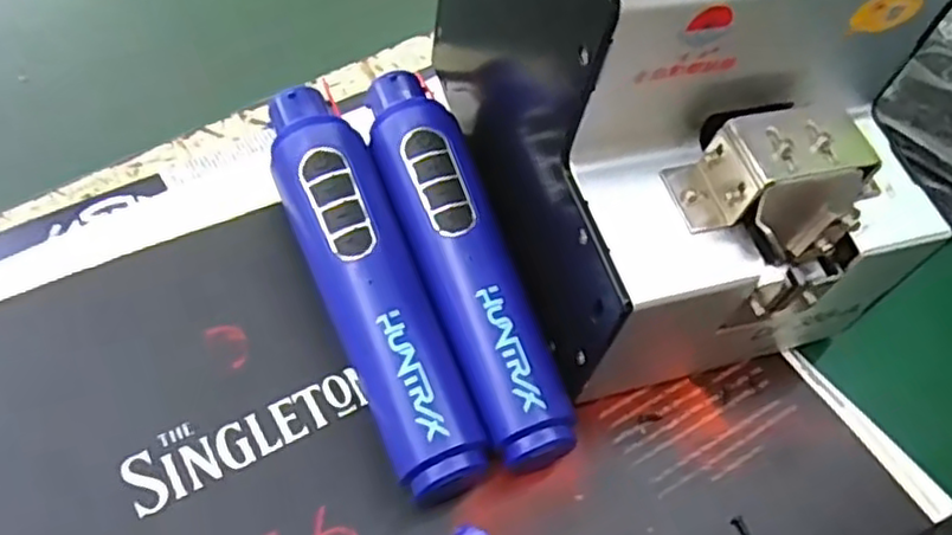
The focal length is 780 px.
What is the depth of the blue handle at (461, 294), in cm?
30.7
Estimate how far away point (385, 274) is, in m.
0.28
